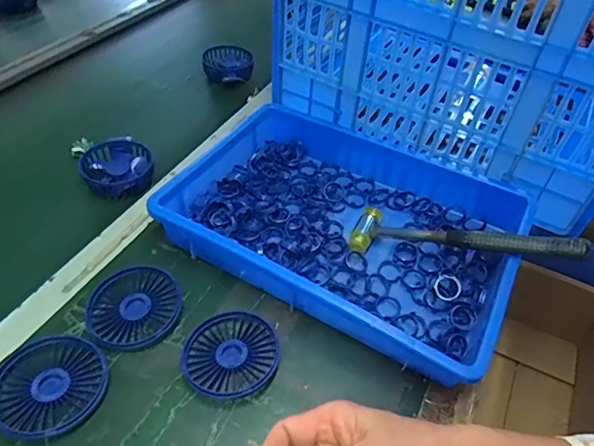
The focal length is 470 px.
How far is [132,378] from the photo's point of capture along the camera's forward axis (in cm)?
43.2

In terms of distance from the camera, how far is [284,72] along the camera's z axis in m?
0.642

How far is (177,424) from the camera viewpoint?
1.338 ft

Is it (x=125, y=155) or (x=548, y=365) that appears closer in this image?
(x=125, y=155)

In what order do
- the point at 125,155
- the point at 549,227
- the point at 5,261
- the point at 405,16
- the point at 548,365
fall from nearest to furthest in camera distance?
the point at 405,16
the point at 549,227
the point at 125,155
the point at 548,365
the point at 5,261

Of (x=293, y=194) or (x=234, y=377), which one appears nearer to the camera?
(x=234, y=377)

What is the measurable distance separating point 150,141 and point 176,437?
0.855 meters

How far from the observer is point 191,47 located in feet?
3.618

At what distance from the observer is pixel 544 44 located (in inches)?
17.65

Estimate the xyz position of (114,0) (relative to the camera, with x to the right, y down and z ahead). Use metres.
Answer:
(-0.430, -0.527, 1.151)

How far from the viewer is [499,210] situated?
54.2 centimetres

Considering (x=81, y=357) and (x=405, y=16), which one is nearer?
(x=81, y=357)

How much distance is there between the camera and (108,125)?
1047 mm

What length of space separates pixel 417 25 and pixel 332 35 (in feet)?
0.364

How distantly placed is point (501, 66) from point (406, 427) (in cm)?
37.2

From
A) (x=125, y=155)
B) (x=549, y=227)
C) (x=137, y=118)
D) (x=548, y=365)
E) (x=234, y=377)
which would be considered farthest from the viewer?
(x=137, y=118)

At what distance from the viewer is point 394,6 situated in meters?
0.510

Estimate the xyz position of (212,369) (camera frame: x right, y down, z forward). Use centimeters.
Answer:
(-7.6, 13.2, 43.5)

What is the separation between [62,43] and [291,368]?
2.456ft

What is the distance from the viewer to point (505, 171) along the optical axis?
1.837 ft

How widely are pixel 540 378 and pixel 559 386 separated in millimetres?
33

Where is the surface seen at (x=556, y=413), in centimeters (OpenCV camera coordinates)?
(44.7, 32.8, 78.9)

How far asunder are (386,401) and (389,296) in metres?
0.108
